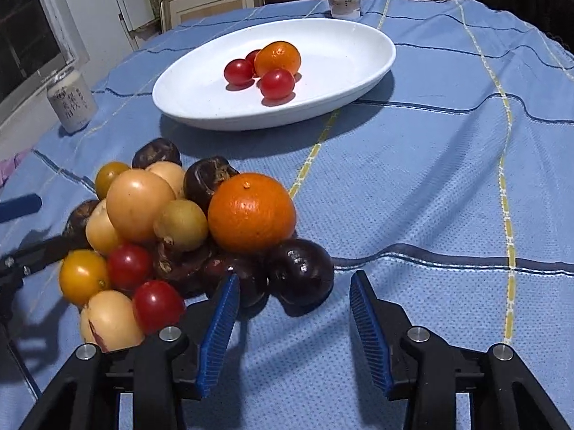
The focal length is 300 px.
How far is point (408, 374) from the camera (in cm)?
6.2
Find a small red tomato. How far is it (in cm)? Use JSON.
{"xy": [159, 306], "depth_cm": 12.3}
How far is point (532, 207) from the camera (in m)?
0.149
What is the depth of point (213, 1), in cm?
118.6
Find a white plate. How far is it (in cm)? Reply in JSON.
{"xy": [346, 57], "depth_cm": 30.3}
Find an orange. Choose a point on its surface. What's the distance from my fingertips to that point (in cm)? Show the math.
Where the fingertips would meet: at (298, 285), depth ≈ 12.9 cm
Orange: at (252, 213), depth ≈ 13.9 cm
Forward = object depth - fingertip depth = 13.9 - 12.9 = 1.0 cm
Right of the fingertips ≈ -2.2 cm
Down from the fingertips ≈ -3.2 cm
Total distance = sqrt(forward^2 + right^2 + down^2) = sqrt(1.0^2 + (-2.2)^2 + (-3.2)^2) = 4.0 cm
